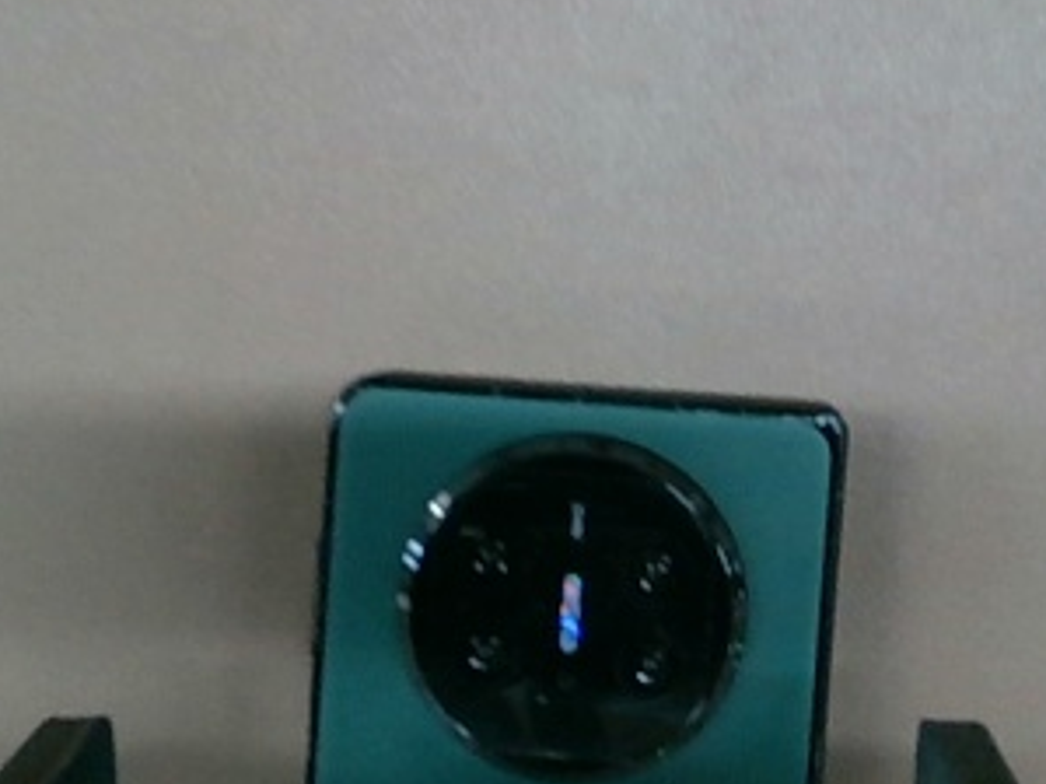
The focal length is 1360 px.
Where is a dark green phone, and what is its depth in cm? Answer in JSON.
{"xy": [571, 575], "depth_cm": 18.2}
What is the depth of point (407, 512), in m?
0.184
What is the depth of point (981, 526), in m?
0.195
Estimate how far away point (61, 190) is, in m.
0.196
